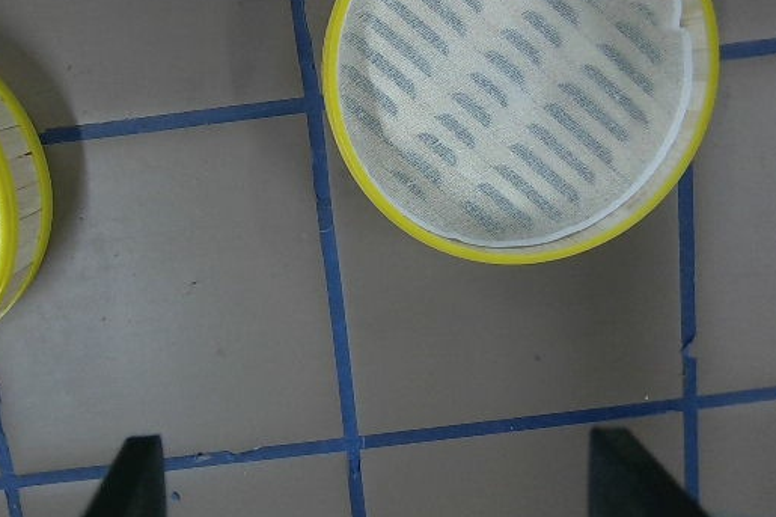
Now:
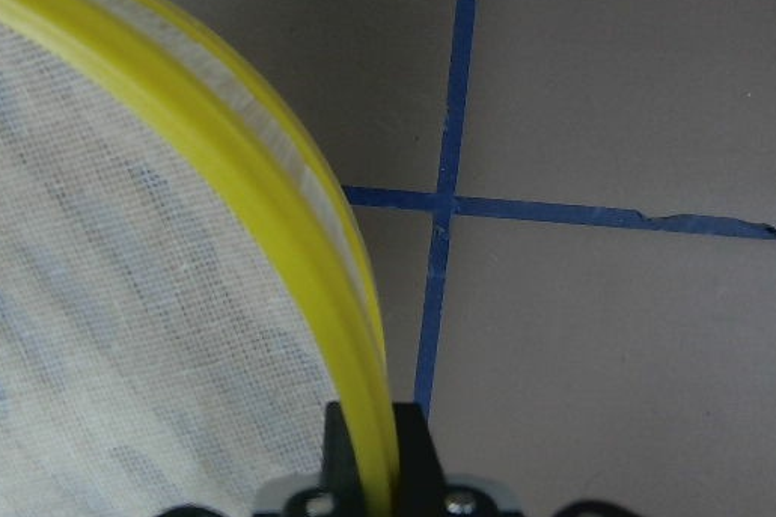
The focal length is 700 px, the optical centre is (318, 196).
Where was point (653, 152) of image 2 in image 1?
out of view
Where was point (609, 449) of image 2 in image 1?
out of view
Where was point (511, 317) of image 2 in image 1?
[749, 140]
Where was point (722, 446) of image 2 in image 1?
out of view
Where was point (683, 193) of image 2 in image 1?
out of view
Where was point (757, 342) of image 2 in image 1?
out of view
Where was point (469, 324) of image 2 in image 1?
[715, 153]
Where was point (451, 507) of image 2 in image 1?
on the gripper
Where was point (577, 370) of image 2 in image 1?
out of view
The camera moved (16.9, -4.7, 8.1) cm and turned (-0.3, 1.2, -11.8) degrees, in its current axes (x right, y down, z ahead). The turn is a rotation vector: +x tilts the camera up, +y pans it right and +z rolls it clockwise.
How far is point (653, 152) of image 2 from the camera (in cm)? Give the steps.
Same point in image 1: out of view, so can't triangulate
Depth by eye ≈ 36.2 cm
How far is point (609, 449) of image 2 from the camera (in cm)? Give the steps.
Same point in image 1: out of view, so can't triangulate
Depth by eye ≈ 39.4 cm
